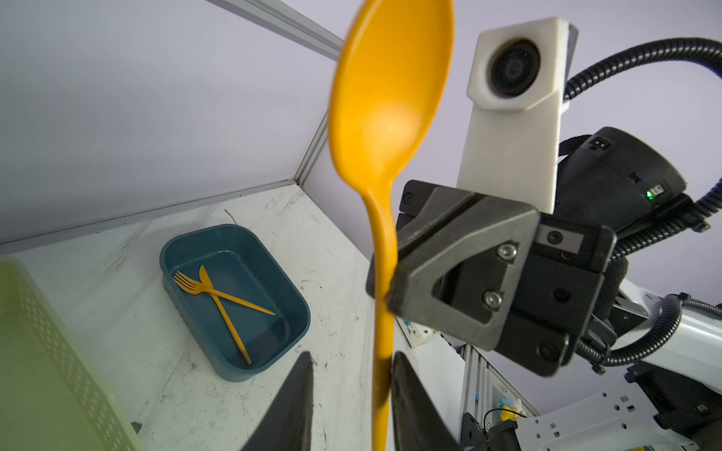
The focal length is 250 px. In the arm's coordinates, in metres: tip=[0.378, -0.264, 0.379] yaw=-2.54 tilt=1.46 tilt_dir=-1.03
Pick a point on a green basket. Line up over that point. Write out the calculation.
Green basket: pixel (61, 410)
Going straight down, the gripper lands at: (352, 368)
Gap right in the picture ~ -0.158 m
Gap up in the picture ~ 0.072 m (measured parallel to the ground, though from here the point appears below the landing spot)
Picture right, in the arm's axes = (cos(yaw), sin(yaw)) = (cos(-2.54), sin(-2.54)) = (-0.824, -0.566)
Picture up, in the arm's axes = (-sin(yaw), cos(yaw)) = (0.566, -0.824)
Move = gap right * picture right + gap up * picture up = -0.158 * (-0.824, -0.566) + 0.072 * (0.566, -0.824) = (0.171, 0.030) m
New position = tip + move = (0.378, -0.264) + (0.171, 0.030) = (0.549, -0.234) m
Distance to move = sqrt(0.171**2 + 0.030**2) = 0.174 m
Already lined up (within 0.02 m)? 0.174 >= 0.02, so no
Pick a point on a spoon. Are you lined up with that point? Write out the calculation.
Spoon: pixel (395, 60)
Going straight down, the gripper lands at: (352, 368)
Gap right in the picture ~ -0.037 m (measured parallel to the ground, though from here the point appears right of the landing spot)
Gap up in the picture ~ 0.020 m
Picture right, in the arm's axes = (cos(yaw), sin(yaw)) = (cos(-2.54), sin(-2.54)) = (-0.824, -0.566)
Picture up, in the arm's axes = (-sin(yaw), cos(yaw)) = (0.566, -0.824)
Move = gap right * picture right + gap up * picture up = -0.037 * (-0.824, -0.566) + 0.020 * (0.566, -0.824) = (0.042, 0.004) m
New position = tip + move = (0.378, -0.264) + (0.042, 0.004) = (0.420, -0.260) m
Distance to move = sqrt(0.042**2 + 0.004**2) = 0.042 m
Lined up (within 0.02 m)? 0.042 >= 0.02, so no
